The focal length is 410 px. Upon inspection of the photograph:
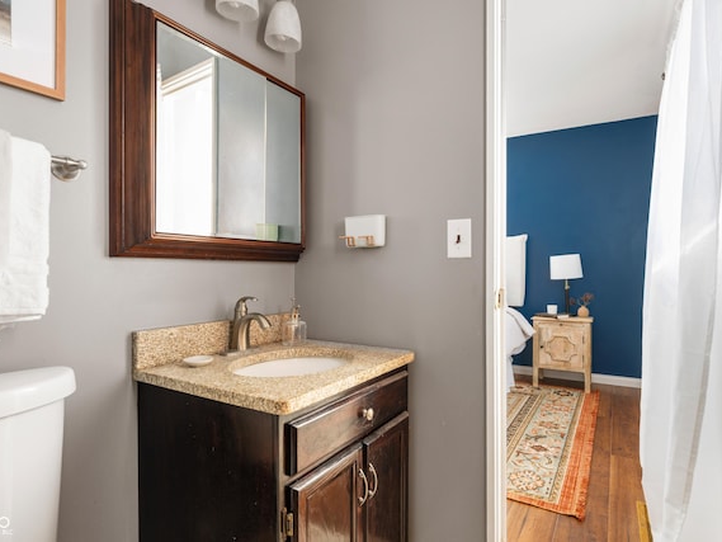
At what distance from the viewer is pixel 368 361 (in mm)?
1271

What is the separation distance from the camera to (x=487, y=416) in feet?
4.23

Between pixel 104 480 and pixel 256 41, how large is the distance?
1497mm

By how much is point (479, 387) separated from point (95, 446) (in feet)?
3.59

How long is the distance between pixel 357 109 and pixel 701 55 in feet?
3.44

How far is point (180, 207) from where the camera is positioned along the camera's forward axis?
4.09ft

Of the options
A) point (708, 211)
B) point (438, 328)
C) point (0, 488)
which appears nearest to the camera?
point (0, 488)

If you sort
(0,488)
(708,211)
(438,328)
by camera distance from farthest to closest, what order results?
1. (438,328)
2. (708,211)
3. (0,488)

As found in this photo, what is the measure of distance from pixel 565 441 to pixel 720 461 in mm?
1679

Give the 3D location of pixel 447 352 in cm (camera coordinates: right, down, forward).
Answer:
(29, 27, 136)

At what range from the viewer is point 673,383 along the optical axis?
1.08m

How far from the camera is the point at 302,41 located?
167 cm

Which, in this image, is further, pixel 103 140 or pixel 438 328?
pixel 438 328

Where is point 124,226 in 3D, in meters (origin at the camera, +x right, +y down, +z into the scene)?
(-0.63, -0.12, 1.12)

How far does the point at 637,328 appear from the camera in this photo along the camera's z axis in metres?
3.65

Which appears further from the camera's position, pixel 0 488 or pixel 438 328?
pixel 438 328

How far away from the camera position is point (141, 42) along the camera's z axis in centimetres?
115

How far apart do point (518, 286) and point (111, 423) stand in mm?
3869

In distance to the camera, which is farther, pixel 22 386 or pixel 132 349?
pixel 132 349

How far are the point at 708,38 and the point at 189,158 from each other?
1.44 meters

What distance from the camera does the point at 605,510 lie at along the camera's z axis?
5.86 feet

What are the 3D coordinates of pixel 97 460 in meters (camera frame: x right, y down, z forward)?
(-0.68, 0.49, 1.09)

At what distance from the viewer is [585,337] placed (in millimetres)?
3540
